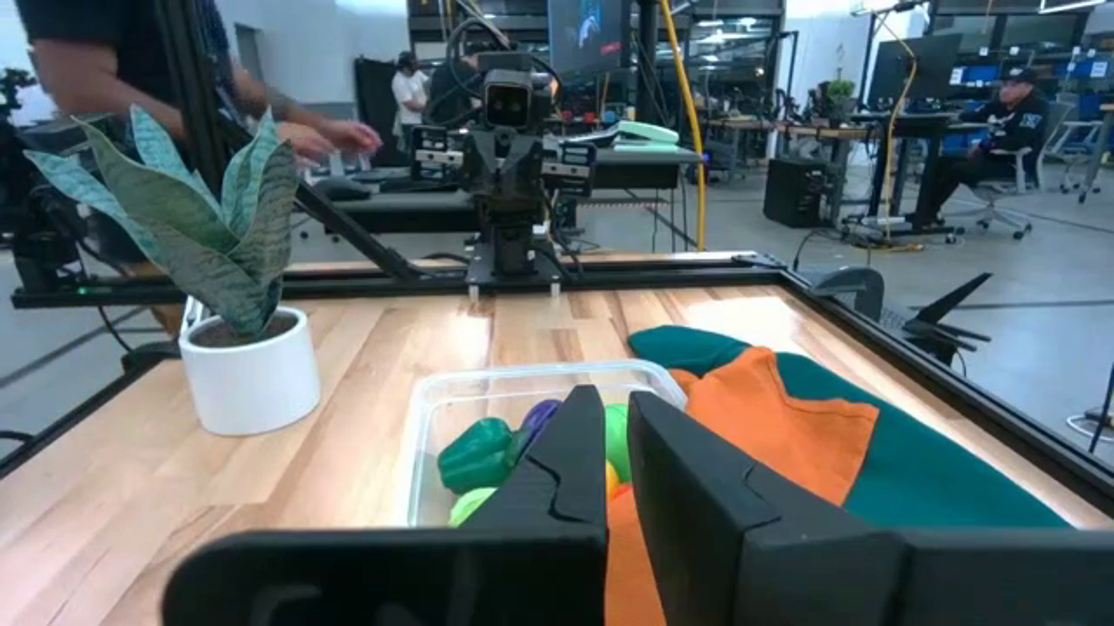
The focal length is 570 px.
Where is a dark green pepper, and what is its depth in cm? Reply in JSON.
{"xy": [474, 468], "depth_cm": 34.6}
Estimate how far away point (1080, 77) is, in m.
4.608
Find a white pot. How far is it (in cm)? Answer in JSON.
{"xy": [253, 381], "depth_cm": 43.0}
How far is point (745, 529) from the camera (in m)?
0.058
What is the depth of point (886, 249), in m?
4.387
